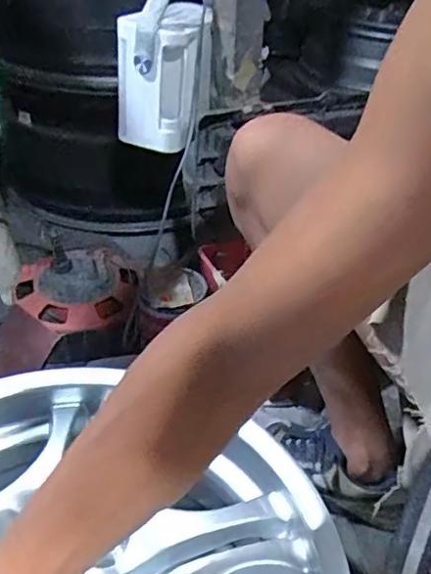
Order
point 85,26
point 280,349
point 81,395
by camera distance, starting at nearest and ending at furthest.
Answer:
point 280,349, point 81,395, point 85,26

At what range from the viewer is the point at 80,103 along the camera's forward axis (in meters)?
0.98

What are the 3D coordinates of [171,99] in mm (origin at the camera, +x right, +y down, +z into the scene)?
(-56, -244, 772)

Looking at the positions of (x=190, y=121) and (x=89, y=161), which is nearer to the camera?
(x=190, y=121)

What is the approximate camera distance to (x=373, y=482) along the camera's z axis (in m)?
0.64

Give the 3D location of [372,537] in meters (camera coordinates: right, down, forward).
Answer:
(0.191, 0.304, 0.668)

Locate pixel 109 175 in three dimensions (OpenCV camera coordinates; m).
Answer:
(-0.200, -0.209, 1.115)

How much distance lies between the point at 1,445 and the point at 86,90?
61.5 cm

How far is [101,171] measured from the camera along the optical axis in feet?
3.62

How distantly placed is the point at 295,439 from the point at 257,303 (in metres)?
0.44

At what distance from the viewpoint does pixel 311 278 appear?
28.6 cm

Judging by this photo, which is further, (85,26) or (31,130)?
(31,130)

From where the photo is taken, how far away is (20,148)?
1.04 m

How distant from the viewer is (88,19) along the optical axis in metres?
0.91

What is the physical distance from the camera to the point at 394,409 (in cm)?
83.8

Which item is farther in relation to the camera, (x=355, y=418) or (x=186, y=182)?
(x=186, y=182)

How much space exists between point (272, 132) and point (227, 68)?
0.945 ft

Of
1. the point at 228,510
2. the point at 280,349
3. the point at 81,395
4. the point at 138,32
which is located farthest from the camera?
the point at 138,32

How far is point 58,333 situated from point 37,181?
1.295ft

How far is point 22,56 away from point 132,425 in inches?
31.81

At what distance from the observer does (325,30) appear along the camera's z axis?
5.184 feet

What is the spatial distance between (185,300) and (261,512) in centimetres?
37.9

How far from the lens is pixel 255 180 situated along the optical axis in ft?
1.74
